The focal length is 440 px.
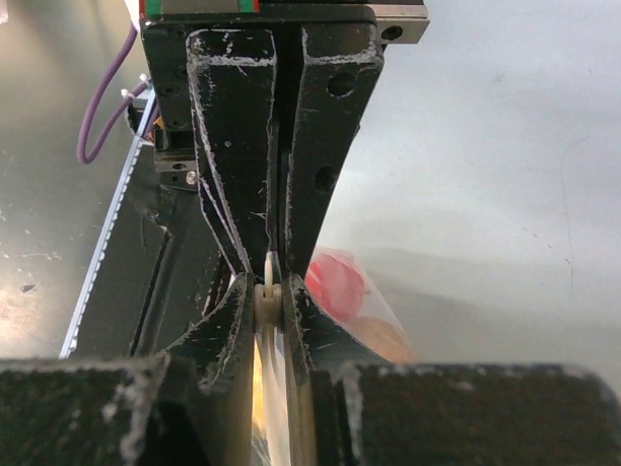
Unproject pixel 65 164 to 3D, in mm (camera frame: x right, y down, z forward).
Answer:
(-273, -76, 461)

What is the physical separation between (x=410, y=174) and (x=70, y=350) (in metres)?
0.376

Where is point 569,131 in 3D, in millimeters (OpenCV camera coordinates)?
(265, -104, 470)

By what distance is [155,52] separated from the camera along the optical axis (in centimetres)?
11.2

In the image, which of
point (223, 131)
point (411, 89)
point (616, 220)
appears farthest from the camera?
point (411, 89)

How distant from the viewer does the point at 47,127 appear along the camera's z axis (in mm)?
479

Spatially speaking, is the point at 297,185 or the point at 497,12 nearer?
the point at 297,185

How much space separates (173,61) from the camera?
0.383ft

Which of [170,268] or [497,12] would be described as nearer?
[170,268]

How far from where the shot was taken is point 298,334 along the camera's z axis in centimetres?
9.1

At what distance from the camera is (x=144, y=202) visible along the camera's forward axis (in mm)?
444

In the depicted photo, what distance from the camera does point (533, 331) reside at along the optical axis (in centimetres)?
40.3

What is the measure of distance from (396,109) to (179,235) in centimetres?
26.7

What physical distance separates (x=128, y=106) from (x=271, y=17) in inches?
17.31

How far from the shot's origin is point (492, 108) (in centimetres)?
48.0

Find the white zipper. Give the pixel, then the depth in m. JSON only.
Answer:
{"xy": [270, 293], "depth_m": 0.144}

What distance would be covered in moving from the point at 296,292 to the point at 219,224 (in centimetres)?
7.6

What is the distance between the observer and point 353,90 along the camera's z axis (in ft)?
0.386
